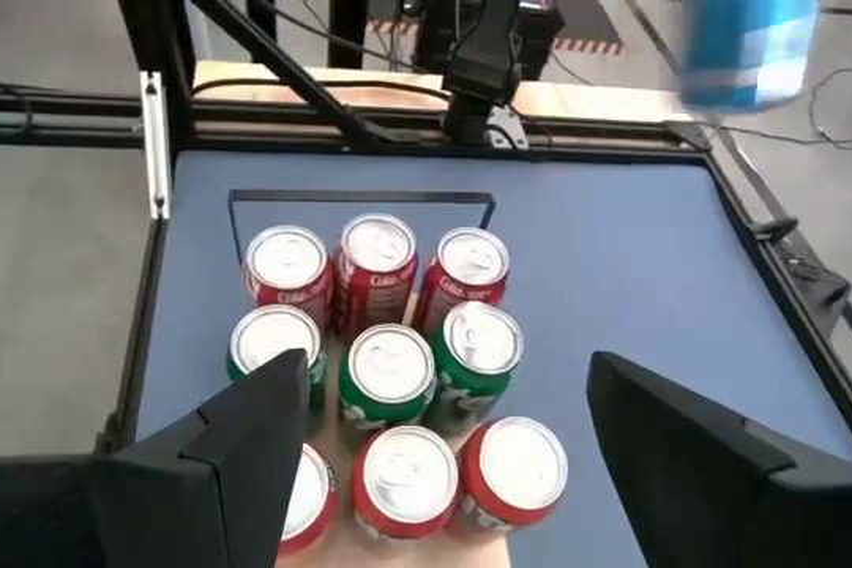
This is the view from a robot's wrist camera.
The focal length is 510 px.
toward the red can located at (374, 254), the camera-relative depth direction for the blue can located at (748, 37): farther
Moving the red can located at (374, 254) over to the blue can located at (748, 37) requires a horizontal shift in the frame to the right.
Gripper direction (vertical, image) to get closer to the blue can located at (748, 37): up.
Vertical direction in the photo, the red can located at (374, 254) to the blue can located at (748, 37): up.
